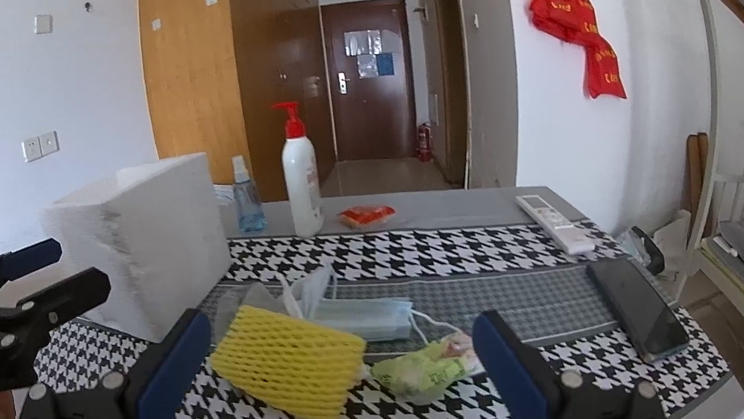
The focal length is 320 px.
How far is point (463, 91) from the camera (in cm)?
248.0
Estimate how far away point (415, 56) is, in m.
3.387
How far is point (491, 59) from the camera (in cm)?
135.8
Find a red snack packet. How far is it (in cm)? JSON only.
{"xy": [361, 215], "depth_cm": 47.8}
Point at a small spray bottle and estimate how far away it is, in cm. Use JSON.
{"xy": [250, 211], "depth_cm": 50.7}
